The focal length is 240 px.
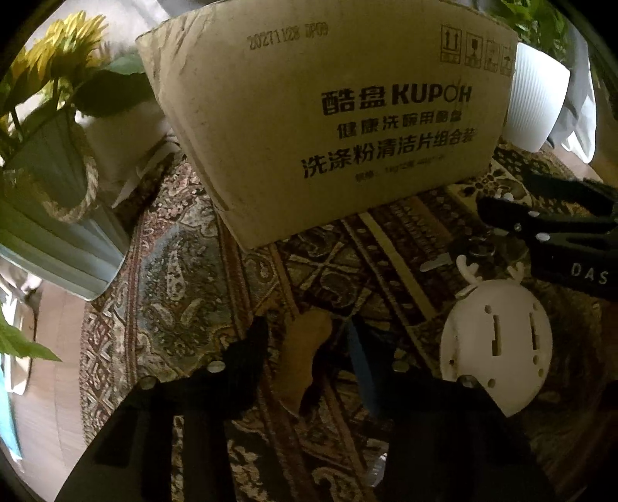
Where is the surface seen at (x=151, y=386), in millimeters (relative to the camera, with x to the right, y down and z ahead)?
(-54, 43, 62)

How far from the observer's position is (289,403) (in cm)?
10.0

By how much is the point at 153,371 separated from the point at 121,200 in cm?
26.7

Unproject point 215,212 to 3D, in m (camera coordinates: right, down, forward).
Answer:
(-0.078, -0.043, 0.192)

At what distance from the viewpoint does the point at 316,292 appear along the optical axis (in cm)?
13.8

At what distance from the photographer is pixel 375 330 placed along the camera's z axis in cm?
11.9

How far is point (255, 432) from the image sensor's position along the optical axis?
9.8cm

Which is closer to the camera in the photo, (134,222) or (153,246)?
(153,246)

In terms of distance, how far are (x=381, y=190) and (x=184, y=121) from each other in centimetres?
12.5

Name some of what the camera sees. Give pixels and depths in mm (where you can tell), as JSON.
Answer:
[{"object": "key", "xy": [436, 265], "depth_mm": 132}, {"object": "patterned rug", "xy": [185, 270], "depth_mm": 164}, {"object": "pale vase", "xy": [50, 216]}]

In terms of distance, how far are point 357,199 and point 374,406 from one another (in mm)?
122

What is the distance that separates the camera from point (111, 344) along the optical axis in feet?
0.454

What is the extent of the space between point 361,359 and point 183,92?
126 millimetres

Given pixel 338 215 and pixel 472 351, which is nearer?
pixel 472 351

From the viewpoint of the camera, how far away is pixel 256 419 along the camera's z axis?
0.102 meters

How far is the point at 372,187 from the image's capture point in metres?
0.143

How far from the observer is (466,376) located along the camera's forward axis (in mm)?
65

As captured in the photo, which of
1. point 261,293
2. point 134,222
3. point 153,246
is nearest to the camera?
point 261,293
